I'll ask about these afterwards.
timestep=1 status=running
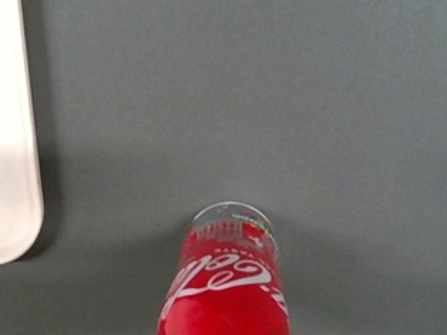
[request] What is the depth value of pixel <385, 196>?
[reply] around 298 mm
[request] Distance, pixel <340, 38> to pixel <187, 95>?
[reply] around 83 mm
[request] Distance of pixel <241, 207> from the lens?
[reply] around 299 mm
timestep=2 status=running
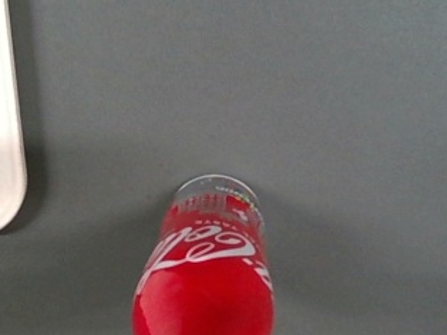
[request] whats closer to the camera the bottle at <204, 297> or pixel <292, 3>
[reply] the bottle at <204, 297>
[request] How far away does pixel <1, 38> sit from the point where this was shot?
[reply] around 267 mm
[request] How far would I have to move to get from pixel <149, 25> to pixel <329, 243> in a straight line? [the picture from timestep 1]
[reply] around 152 mm
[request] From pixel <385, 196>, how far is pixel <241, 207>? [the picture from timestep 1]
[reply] around 78 mm
